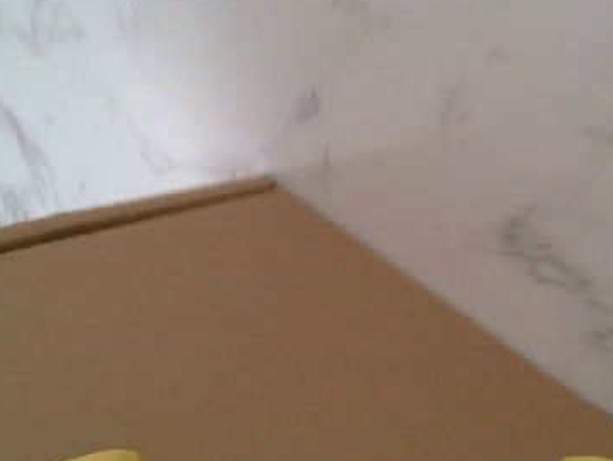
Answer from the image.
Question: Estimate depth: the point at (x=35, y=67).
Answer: I'd estimate 37.0 centimetres.

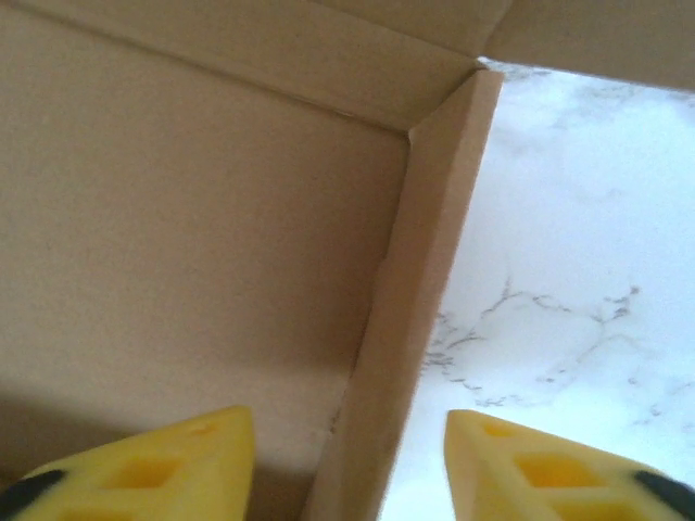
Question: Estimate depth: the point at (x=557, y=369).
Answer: I'd estimate 16.3 centimetres.

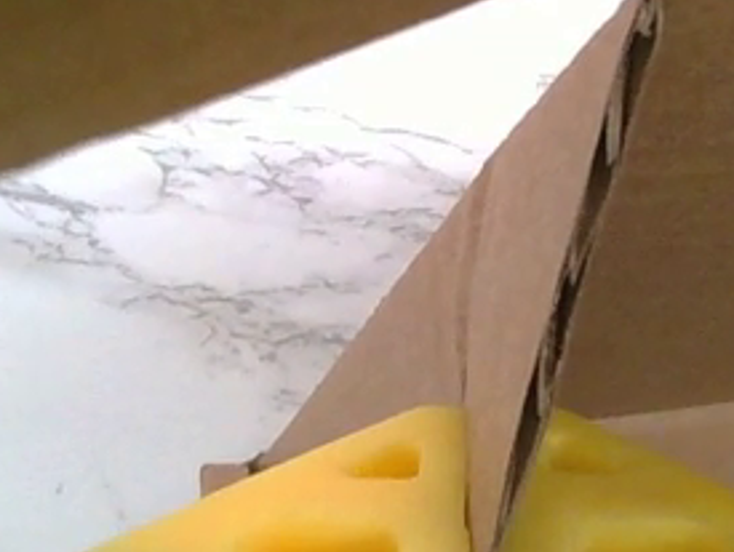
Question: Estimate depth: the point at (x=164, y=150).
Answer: I'd estimate 32.0 centimetres.

